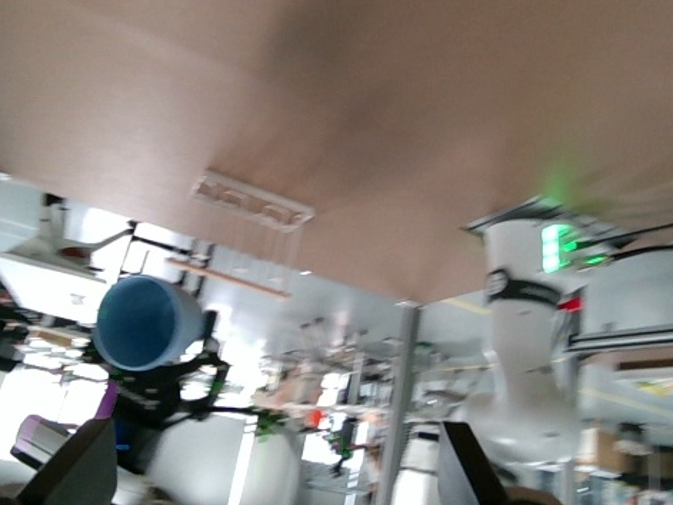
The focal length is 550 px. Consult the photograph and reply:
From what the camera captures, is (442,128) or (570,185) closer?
(442,128)

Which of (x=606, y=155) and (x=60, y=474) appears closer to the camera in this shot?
(x=60, y=474)

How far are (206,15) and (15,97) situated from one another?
479mm

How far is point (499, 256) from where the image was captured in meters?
0.961

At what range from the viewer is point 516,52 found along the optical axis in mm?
586

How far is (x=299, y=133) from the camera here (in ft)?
2.746

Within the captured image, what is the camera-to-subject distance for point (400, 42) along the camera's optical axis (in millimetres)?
607

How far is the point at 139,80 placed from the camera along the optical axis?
0.781 meters

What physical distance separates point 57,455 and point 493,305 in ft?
2.867

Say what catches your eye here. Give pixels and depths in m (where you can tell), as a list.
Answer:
- distant cup [142,322]
- rack [253,199]: 1.113 m

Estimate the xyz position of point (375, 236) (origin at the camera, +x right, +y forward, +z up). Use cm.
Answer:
(8.2, 118.7, 3.4)

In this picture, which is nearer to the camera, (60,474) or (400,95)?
(60,474)

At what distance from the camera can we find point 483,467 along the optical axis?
0.413 feet

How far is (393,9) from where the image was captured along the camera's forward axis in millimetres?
563

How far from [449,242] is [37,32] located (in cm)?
80.4

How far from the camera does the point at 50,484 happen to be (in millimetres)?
116

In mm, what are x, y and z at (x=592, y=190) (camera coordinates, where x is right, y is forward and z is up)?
(383, 832, 92)

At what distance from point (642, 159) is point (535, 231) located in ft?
0.772
